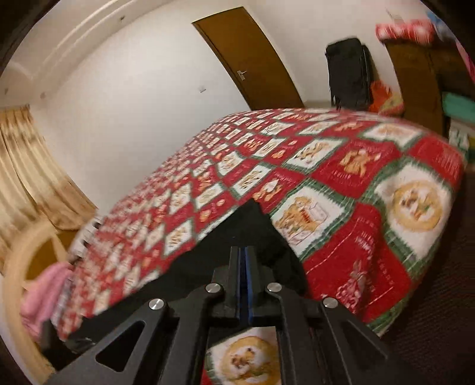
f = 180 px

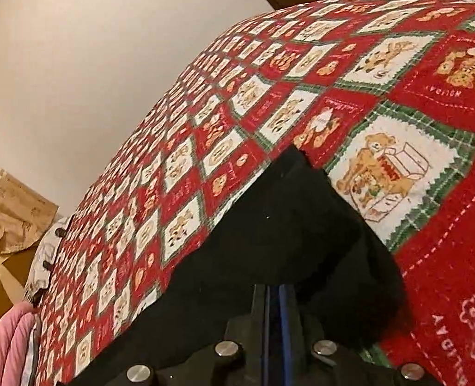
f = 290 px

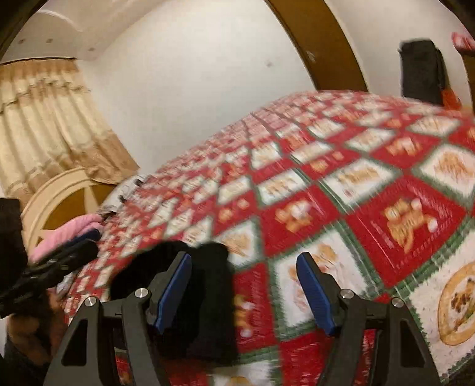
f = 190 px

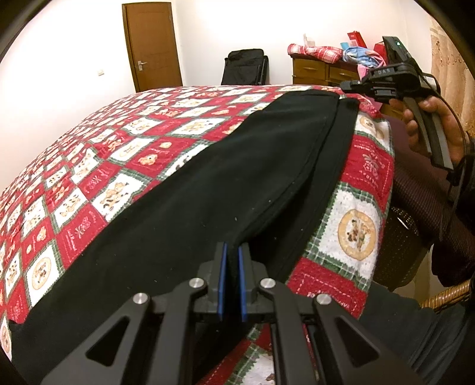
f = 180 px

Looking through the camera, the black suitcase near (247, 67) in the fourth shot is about 1.83 meters away.
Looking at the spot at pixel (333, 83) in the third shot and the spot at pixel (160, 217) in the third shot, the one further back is the spot at pixel (333, 83) in the third shot.
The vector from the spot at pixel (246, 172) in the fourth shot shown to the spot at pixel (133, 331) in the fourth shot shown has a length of 0.15 meters.
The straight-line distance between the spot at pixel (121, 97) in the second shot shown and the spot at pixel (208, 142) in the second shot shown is 2.08 meters.
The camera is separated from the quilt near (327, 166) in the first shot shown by 0.21 meters.
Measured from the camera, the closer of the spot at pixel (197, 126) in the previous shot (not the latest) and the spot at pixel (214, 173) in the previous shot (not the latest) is the spot at pixel (214, 173) in the previous shot (not the latest).
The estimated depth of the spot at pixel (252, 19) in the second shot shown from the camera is 1.04 meters.
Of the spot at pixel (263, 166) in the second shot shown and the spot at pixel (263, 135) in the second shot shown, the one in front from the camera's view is the spot at pixel (263, 166) in the second shot shown.
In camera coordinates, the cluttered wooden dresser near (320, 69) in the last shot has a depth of 1.09 meters.
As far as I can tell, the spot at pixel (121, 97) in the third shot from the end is 2.21 meters from the camera.
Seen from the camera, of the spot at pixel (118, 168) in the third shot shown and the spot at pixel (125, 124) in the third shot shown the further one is the spot at pixel (125, 124) in the third shot shown.
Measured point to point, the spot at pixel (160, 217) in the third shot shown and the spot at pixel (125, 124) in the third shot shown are 2.36 meters apart.
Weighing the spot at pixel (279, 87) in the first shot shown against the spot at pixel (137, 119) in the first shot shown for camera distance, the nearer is the spot at pixel (137, 119) in the first shot shown.
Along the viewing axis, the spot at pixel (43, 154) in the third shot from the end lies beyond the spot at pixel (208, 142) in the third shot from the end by 1.65 meters.
